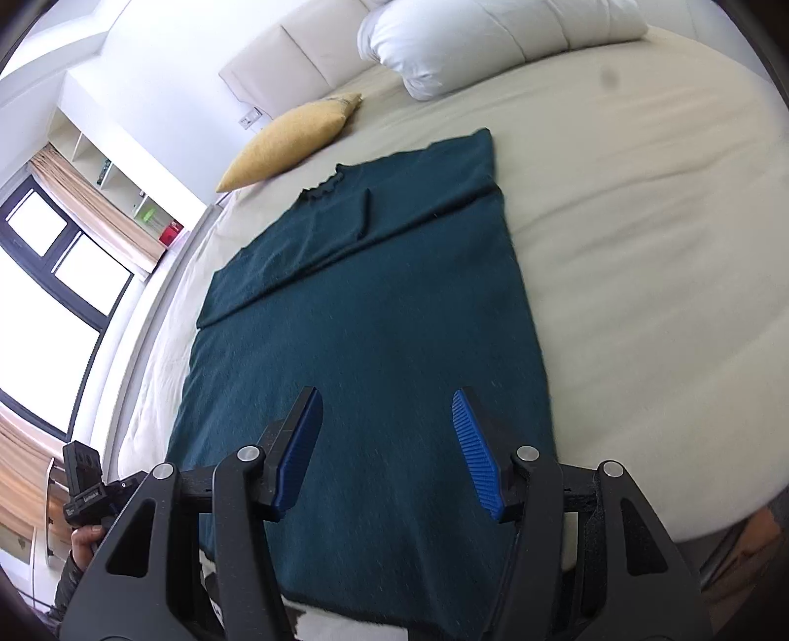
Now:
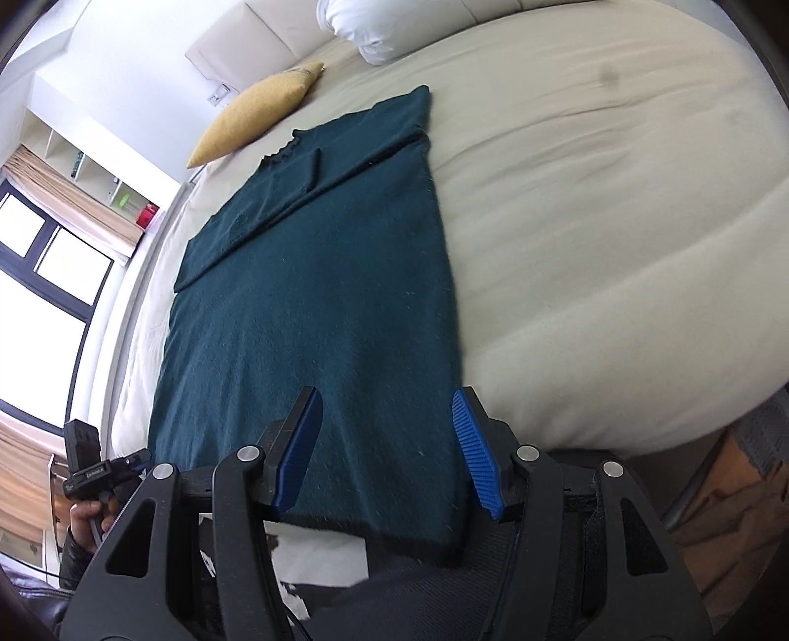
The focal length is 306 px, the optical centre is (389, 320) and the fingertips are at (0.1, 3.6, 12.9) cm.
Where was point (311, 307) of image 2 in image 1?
[372, 385]
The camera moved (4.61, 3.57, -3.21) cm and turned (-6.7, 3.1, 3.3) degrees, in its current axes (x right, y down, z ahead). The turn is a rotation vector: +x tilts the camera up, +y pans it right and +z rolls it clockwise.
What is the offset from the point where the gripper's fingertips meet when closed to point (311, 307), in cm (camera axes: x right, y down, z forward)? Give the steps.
In image 1: (372, 385)
Lens distortion: small
Without the rotation = (372, 385) rotated by (6.7, -3.1, -3.3) degrees = (358, 350)
Parallax in x = 358 - 311 = 47 px
Pixels from centre = 358 - 389 = -31 px
Depth = (focal length * move right - pixels from centre * move ahead) / parallax = (306 * 4.61 - (-31) * (-3.21)) / 47 = (1410.66 - 99.51) / 47 = 1311.15 / 47 = 27.9 cm
Right of the camera ≈ -7.3 cm
Down from the camera ≈ -1.2 cm
From the fingertips = (right, down, depth) - fingertips = (-7.3, -1.2, 27.9) - (0.1, 3.6, 12.9) = (-7.4, -4.8, 15.0) cm
Is that point where the fingertips would close? no
